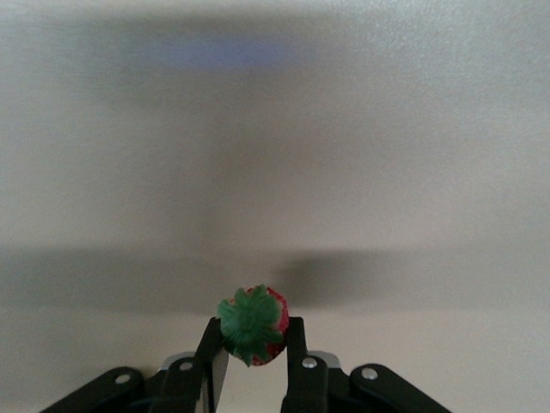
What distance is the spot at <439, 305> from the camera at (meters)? 0.179 m
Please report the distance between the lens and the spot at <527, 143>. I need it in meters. 0.139 m
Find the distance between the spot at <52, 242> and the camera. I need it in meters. 0.172 m
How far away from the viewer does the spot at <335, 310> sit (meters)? 0.184 m
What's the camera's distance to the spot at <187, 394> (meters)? 0.098 m
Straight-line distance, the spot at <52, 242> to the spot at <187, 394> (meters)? 0.118 m
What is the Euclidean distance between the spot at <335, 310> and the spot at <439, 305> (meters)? 0.054 m
